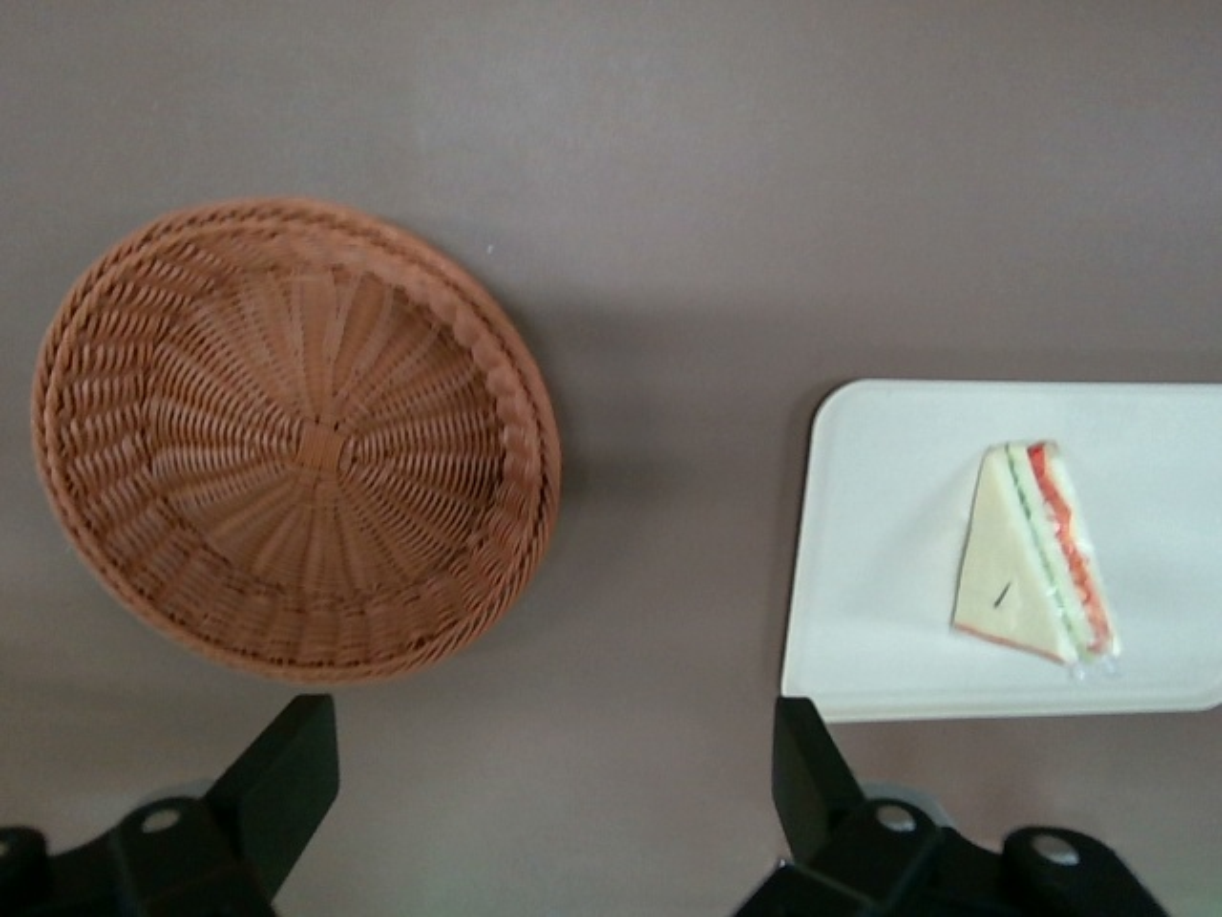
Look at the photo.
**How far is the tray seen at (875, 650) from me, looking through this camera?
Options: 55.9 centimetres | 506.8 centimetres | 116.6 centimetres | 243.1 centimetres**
55.9 centimetres

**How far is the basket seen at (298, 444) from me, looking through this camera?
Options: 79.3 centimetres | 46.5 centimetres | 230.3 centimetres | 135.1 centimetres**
46.5 centimetres

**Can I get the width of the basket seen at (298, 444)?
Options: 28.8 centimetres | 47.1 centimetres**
28.8 centimetres

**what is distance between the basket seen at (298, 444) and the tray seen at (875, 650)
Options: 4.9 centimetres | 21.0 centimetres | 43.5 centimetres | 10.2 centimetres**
43.5 centimetres

